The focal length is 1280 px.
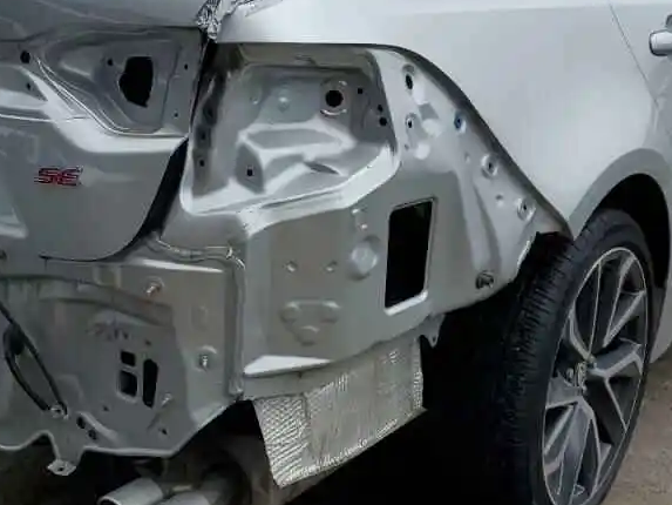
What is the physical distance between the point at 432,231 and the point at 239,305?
36 centimetres

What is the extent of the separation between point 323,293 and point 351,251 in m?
0.08

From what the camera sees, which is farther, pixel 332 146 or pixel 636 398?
pixel 636 398

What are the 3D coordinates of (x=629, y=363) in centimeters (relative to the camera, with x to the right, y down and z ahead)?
(66, 25, 294)

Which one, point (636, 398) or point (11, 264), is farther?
point (636, 398)

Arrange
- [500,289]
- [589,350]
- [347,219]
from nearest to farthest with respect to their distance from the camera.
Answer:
1. [347,219]
2. [500,289]
3. [589,350]

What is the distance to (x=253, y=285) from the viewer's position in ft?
6.51

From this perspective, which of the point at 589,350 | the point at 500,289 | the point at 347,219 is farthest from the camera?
the point at 589,350

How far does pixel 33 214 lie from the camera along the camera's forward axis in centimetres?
207

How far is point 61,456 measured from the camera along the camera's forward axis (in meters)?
2.30

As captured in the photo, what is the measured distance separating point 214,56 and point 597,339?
1242mm

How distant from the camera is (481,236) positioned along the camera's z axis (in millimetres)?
2221

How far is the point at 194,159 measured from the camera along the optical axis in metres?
1.98

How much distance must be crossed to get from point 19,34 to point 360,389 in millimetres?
821

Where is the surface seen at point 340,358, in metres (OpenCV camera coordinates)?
(0.01, 0.17, 2.07)

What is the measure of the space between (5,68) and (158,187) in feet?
1.11

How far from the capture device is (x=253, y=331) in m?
2.02

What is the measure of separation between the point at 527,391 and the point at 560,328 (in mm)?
145

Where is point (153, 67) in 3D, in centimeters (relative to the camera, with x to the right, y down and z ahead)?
(-29, -29, 199)

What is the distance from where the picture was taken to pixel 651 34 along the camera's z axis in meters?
2.80

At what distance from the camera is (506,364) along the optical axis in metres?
2.48

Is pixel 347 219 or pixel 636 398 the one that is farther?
pixel 636 398

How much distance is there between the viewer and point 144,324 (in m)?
2.09
